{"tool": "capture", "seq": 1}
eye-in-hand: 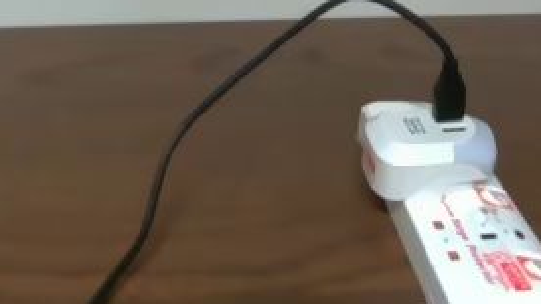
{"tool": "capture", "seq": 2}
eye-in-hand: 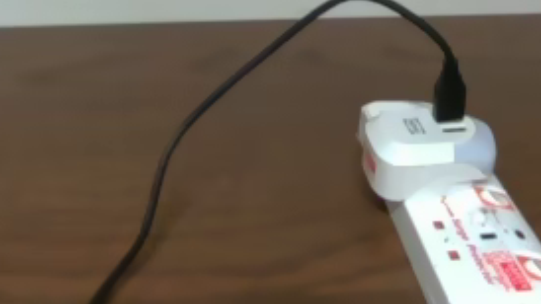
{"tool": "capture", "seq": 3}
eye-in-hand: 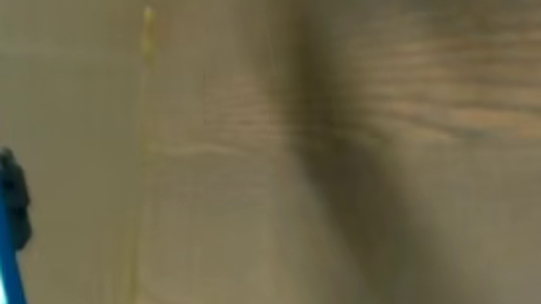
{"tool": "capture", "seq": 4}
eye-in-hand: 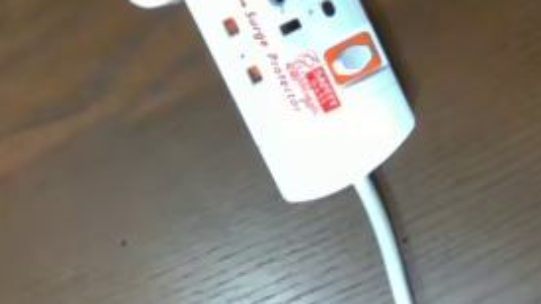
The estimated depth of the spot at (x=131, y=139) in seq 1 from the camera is 44.6 centimeters.
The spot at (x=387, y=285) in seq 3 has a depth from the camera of 46.0 centimeters.
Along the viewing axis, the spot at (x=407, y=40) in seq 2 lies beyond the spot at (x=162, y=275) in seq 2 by 25.4 centimeters.
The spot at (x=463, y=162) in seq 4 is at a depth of 29.4 centimeters.
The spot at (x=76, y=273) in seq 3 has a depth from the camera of 86.5 centimeters.
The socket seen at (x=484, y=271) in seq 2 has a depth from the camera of 31.0 centimeters.
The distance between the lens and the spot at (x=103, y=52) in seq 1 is 55.7 centimeters.
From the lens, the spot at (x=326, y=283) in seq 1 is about 33.7 centimeters away.
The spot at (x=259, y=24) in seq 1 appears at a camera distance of 61.3 centimeters.
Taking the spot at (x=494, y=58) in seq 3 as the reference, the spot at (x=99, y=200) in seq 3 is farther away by 49.4 centimeters.
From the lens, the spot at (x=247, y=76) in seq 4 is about 27.1 centimeters away.
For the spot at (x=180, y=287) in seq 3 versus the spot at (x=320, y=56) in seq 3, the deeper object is the spot at (x=180, y=287) in seq 3.
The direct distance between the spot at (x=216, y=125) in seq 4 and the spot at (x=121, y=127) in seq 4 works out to 4.7 centimeters.
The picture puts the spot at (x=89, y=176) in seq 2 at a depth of 40.7 centimeters.
